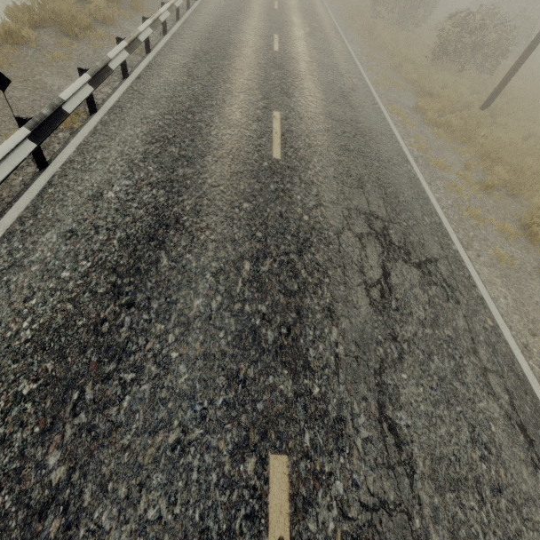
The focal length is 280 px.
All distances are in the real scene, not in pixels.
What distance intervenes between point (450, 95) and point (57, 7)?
12975mm

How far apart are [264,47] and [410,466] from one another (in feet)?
41.9

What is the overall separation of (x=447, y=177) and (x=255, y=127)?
206 inches

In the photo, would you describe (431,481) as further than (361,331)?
No

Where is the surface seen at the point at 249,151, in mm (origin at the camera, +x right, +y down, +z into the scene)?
(-430, -2410, 5834)

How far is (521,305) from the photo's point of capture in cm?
508

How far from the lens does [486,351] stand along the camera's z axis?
4.00 m

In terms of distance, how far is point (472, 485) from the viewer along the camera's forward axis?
2836 millimetres

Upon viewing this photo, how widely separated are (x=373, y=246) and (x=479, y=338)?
2020 millimetres

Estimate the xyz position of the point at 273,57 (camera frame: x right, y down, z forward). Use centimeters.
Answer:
(13, -738, 1001)

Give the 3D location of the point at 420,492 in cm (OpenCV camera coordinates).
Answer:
(143, 212, 268)

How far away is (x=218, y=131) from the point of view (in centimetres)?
611

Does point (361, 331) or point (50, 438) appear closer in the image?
point (50, 438)

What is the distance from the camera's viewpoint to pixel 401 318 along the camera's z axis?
3.98 meters

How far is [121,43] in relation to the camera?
614cm

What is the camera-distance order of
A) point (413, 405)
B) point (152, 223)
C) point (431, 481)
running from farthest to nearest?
1. point (152, 223)
2. point (413, 405)
3. point (431, 481)

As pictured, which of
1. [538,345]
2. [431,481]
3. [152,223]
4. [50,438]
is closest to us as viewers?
[50,438]

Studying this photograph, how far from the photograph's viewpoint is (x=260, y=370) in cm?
307

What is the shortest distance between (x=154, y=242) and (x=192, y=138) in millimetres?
2885

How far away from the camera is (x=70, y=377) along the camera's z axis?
2.69 m

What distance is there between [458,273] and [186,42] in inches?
415

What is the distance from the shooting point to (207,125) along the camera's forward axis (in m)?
6.17

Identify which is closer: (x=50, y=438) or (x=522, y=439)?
(x=50, y=438)
